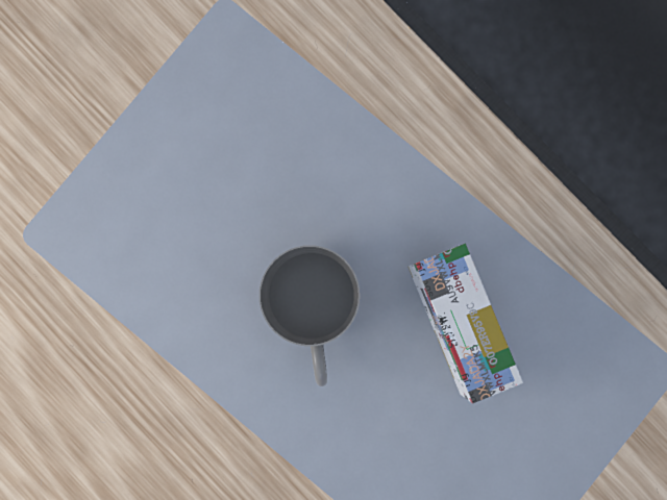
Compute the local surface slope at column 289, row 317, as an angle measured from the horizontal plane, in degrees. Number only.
0
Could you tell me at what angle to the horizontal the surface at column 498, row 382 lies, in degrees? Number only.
0
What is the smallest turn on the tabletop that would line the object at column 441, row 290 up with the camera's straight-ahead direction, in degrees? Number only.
27
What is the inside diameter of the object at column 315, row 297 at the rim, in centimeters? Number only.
8
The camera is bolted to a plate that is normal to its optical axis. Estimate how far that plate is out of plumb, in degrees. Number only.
87
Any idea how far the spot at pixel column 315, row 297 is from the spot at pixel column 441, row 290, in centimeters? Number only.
12
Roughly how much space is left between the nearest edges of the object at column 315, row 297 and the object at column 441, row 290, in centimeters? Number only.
5
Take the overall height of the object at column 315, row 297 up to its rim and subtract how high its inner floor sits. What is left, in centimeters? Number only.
7
